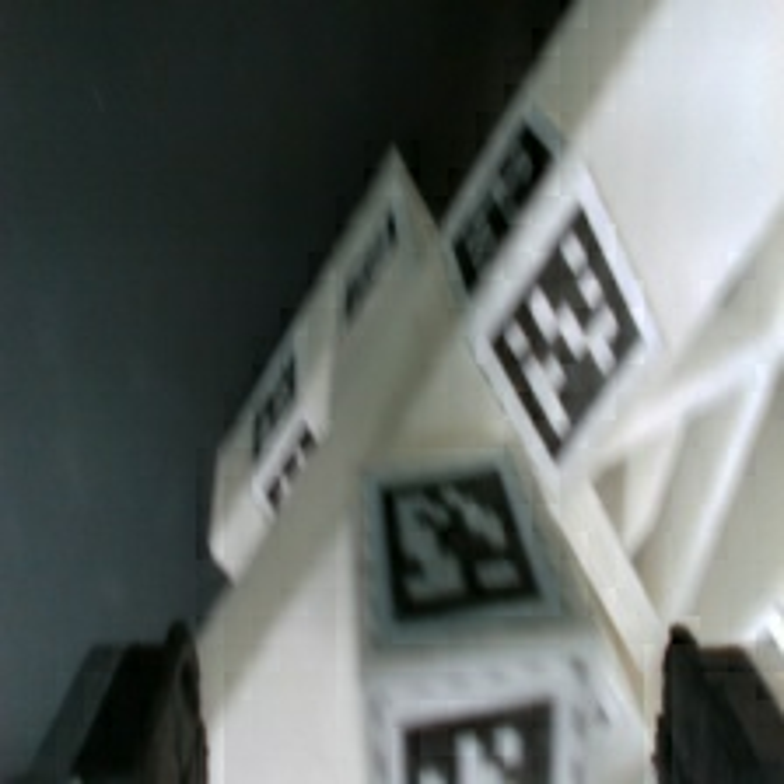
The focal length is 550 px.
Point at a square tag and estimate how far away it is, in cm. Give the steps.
Pixel: (456, 544)
Edge pixels: (368, 563), (533, 532)
Span in pixels = sqrt((533 - 368)^2 + (563 - 532)^2) = 168 px
True span: about 2.4 cm
Distance from the camera = focal length * true span / span in pixels = 550 * 2.4 / 168 = 7.9 cm
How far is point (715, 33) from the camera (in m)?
0.087
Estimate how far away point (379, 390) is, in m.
0.113
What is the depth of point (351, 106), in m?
0.180
